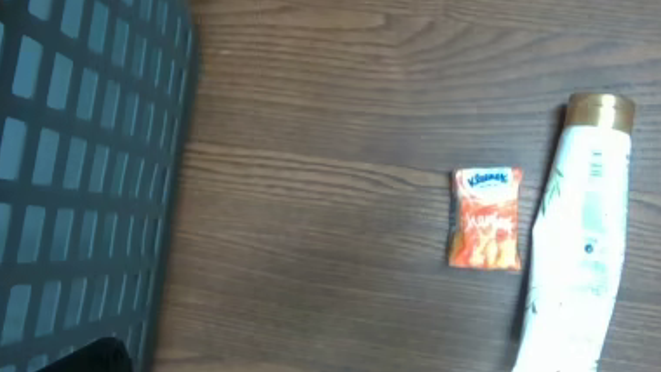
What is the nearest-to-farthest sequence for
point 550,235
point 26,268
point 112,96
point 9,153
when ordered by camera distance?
point 9,153
point 26,268
point 112,96
point 550,235

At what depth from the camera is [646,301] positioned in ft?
1.28

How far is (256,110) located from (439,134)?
0.488ft

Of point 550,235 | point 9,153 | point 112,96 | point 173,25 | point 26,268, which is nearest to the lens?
point 9,153

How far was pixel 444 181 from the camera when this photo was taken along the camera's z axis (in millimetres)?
432

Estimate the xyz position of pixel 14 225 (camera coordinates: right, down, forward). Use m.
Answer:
(-0.138, 0.017, 0.276)

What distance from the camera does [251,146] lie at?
468 mm

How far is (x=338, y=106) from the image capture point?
45.6 cm

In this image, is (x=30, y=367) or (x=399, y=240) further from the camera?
(x=399, y=240)

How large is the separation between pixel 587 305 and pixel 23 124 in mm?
342

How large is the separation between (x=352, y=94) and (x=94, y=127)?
19.4 centimetres

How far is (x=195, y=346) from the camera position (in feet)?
1.51

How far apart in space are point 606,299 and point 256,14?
35.2 centimetres

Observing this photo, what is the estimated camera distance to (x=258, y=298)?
454 mm

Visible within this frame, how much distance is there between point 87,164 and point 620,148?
0.34 metres

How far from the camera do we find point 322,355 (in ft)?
1.44

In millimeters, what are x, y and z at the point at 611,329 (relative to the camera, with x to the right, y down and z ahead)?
(208, 107, 394)

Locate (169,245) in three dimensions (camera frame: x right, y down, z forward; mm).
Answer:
(-123, 47, 468)

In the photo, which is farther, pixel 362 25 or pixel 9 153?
pixel 362 25

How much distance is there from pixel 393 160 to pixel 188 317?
201 millimetres

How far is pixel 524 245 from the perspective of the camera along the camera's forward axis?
1.357ft

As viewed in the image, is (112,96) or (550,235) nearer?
(112,96)

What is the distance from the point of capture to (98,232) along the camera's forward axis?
13.91 inches
